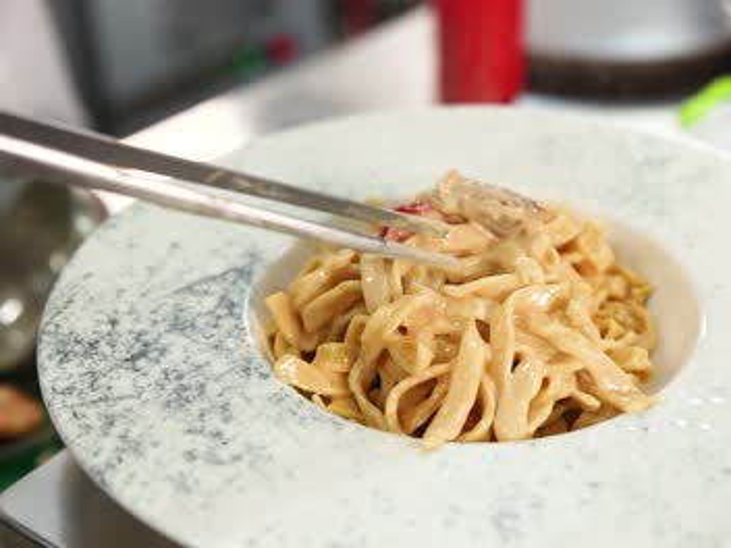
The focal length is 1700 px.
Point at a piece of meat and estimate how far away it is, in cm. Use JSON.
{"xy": [484, 204], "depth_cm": 56.9}
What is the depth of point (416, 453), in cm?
49.0
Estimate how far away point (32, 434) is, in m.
0.698
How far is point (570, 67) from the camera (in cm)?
84.6
